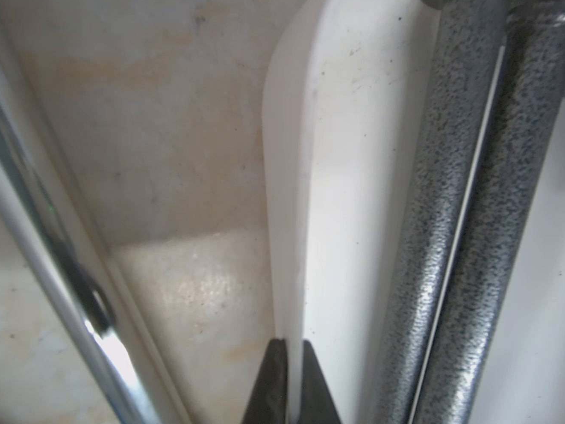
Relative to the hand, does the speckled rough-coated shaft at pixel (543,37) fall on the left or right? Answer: right
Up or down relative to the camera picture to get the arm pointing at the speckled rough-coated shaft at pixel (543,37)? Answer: up
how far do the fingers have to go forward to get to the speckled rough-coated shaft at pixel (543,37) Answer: 3.6 cm
